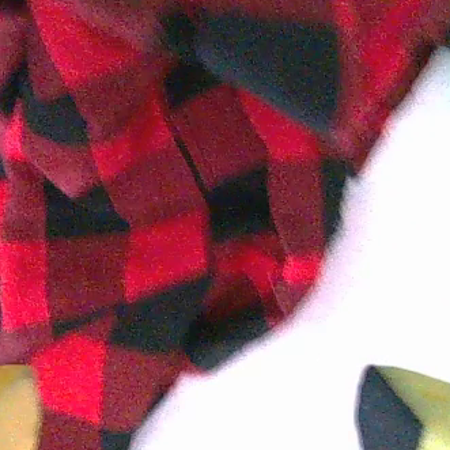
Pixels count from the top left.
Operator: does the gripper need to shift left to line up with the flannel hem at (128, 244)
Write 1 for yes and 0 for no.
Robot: 1
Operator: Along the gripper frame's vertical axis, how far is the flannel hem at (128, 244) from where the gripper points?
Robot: down 5.2 cm
